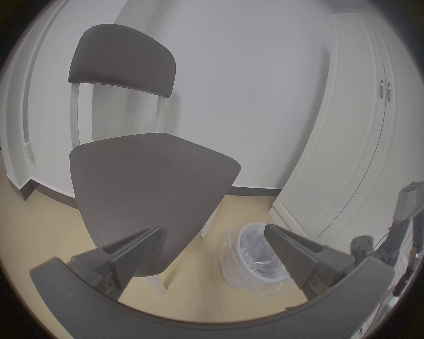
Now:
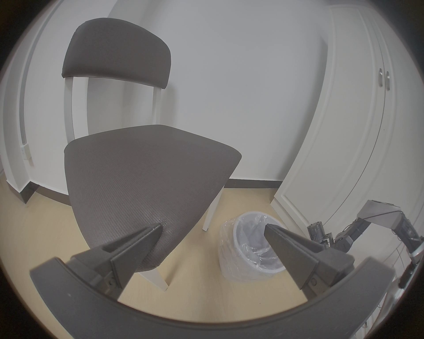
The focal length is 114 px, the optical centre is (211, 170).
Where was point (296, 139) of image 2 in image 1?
[296, 148]
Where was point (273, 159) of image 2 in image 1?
[272, 167]
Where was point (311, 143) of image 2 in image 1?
[310, 153]
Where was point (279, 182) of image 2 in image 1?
[279, 190]
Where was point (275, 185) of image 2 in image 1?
[274, 193]
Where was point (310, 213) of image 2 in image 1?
[307, 222]
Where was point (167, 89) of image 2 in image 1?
[171, 97]
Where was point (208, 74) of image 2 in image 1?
[211, 84]
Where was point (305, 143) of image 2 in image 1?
[304, 153]
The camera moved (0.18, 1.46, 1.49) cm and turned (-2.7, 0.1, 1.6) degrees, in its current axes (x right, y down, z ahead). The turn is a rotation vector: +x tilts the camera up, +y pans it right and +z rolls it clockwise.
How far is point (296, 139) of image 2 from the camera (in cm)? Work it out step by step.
In image 1: (296, 148)
Lens distortion: too large to triangulate
Depth by eye ≈ 82.7 cm
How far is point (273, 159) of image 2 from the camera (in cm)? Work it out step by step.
In image 1: (272, 167)
Lens distortion: too large to triangulate
Depth by eye ≈ 88.1 cm
